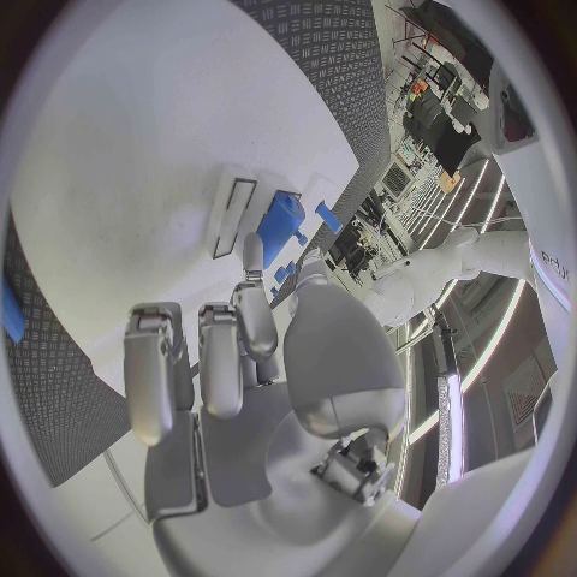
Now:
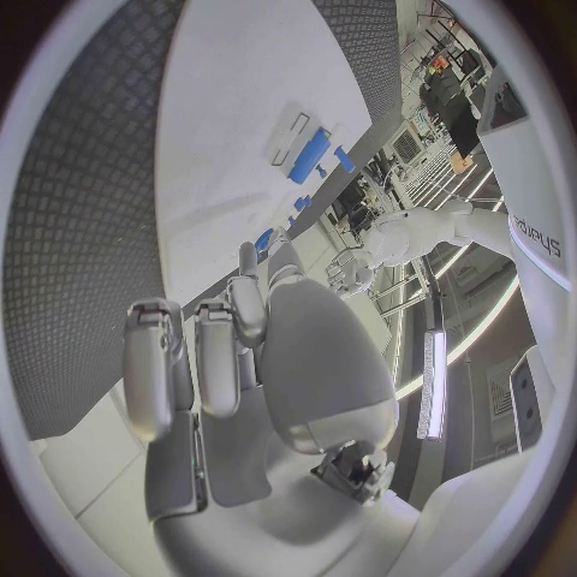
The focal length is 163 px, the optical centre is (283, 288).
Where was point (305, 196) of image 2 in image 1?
[288, 264]
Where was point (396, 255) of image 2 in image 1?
[399, 315]
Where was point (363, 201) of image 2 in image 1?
[359, 242]
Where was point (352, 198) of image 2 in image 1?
[348, 241]
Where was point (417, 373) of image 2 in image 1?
[432, 409]
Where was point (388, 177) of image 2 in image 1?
[383, 219]
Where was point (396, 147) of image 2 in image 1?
[385, 182]
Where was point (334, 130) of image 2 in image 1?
[310, 185]
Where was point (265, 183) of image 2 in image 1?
[220, 273]
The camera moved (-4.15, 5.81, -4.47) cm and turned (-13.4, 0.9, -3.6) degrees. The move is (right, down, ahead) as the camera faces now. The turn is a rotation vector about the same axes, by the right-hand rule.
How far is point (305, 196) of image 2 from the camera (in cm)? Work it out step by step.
Same point in image 1: (288, 264)
Lens distortion: too large to triangulate
Depth by eye: about 35.2 cm
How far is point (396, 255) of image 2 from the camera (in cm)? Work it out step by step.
Same point in image 1: (399, 315)
Lens distortion: too large to triangulate
Depth by eye: about 33.7 cm
